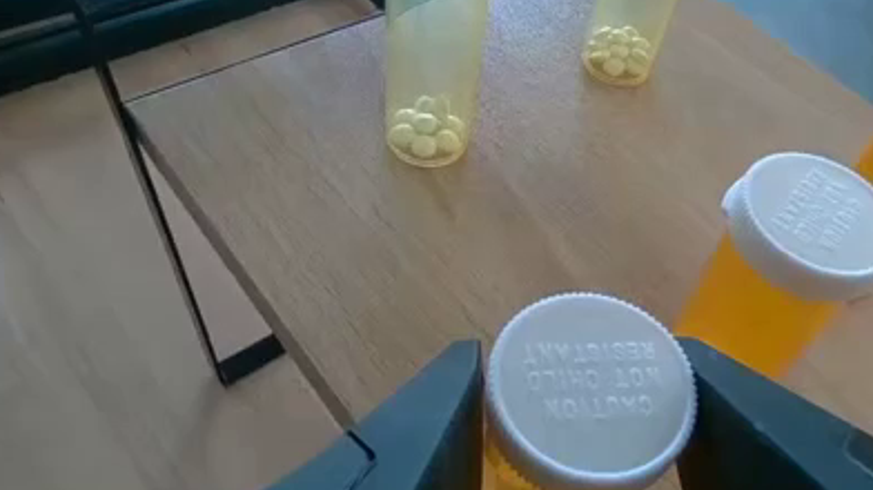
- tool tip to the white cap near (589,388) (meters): 0.020
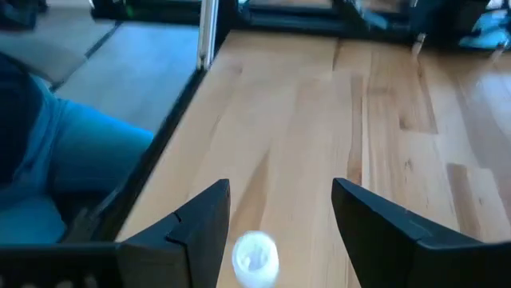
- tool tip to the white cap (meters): 0.087
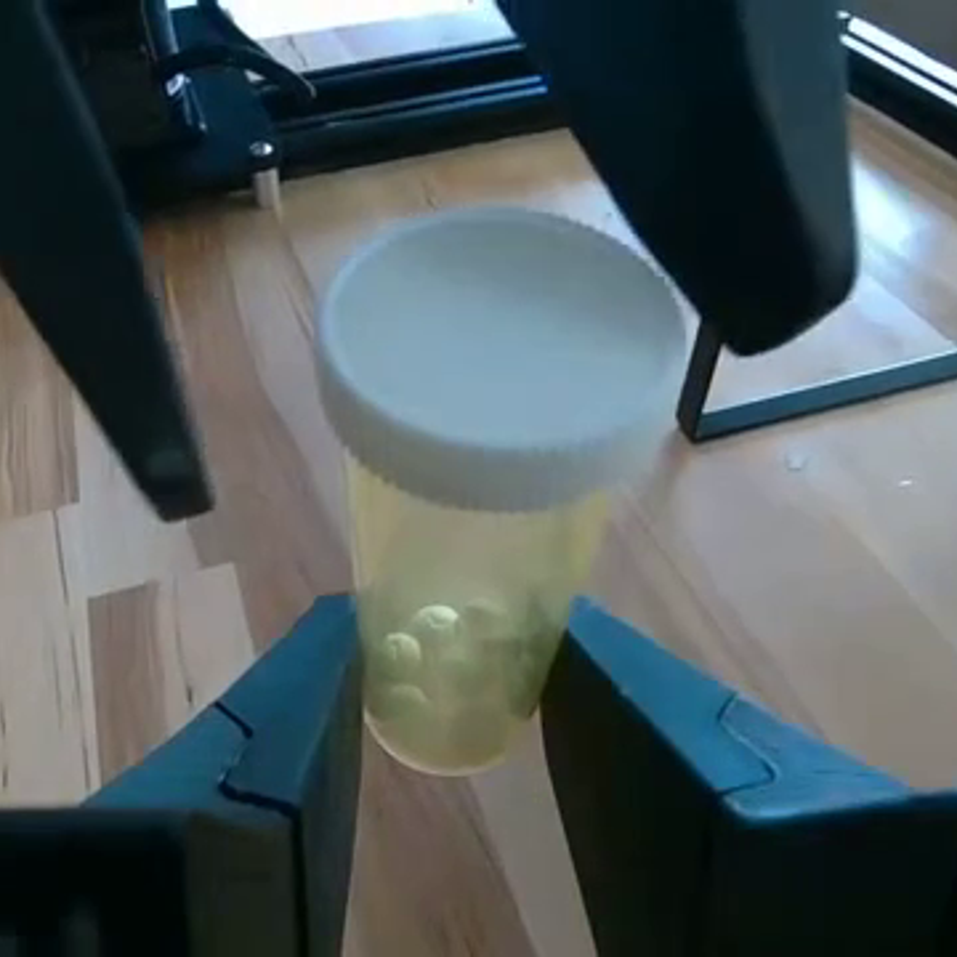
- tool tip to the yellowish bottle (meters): 0.054
